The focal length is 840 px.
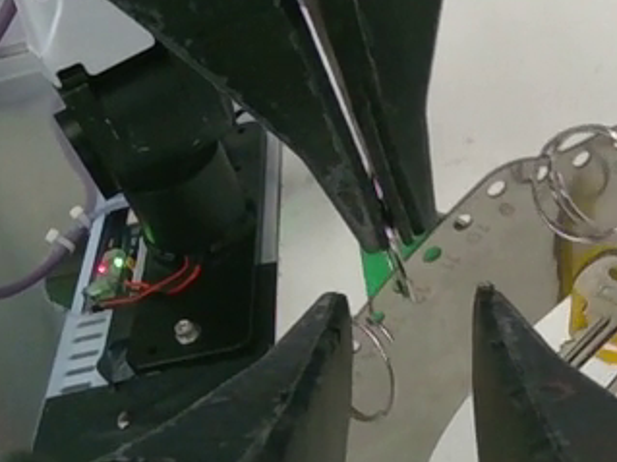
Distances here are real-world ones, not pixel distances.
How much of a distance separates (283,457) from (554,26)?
0.558 meters

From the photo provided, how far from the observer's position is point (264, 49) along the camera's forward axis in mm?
108

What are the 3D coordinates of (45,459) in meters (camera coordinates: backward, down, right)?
(-0.437, 0.113, -0.128)

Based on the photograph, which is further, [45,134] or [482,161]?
[45,134]

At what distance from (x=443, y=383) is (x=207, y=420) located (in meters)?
0.104

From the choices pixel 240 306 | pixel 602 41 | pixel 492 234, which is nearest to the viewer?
pixel 492 234

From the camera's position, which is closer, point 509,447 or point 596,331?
point 509,447

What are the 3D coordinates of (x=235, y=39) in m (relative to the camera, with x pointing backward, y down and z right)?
(-0.105, -0.024, -0.009)

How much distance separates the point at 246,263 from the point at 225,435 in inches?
15.81

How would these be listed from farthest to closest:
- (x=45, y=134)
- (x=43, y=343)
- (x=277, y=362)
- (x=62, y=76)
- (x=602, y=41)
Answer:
1. (x=45, y=134)
2. (x=602, y=41)
3. (x=43, y=343)
4. (x=62, y=76)
5. (x=277, y=362)

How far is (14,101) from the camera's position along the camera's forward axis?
0.709 metres

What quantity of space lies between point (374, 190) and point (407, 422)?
0.066 metres

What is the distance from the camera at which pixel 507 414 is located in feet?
0.310

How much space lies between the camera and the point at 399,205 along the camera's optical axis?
14.9 centimetres

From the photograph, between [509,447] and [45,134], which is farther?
[45,134]

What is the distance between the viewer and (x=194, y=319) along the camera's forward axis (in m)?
0.467

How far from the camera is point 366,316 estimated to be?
169mm

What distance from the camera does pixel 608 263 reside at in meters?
0.179

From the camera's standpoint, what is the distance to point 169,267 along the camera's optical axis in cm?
49.9

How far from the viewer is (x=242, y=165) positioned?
0.544 m

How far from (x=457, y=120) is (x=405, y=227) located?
396 millimetres

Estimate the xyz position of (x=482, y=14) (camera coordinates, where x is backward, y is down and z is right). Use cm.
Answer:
(-61.7, -16.4, 13.3)

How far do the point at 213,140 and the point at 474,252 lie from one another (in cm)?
32.0
